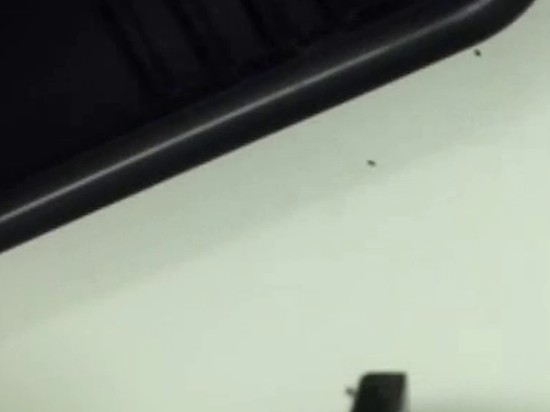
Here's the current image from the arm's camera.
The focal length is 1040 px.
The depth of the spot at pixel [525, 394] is 290mm.
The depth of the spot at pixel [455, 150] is 273mm.
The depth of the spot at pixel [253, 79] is 255mm.
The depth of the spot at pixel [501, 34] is 261mm.
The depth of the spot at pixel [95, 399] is 325mm.
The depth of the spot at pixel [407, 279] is 288mm.
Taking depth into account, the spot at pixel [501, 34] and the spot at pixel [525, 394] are 103mm apart.
